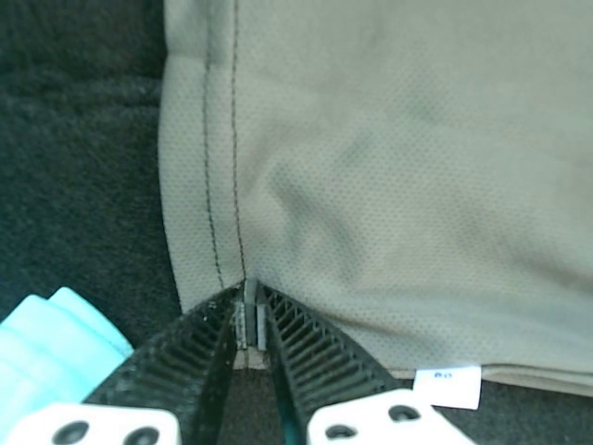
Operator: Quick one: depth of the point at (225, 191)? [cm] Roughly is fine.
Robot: That's 14cm.
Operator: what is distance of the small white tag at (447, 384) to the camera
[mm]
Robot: It's roughly 153mm from the lens.
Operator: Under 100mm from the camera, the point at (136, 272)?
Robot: No
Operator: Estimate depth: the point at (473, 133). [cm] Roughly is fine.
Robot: It's 15cm away.
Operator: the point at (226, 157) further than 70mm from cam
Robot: Yes
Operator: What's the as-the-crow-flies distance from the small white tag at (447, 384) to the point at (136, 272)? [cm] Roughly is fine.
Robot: They're about 12cm apart.
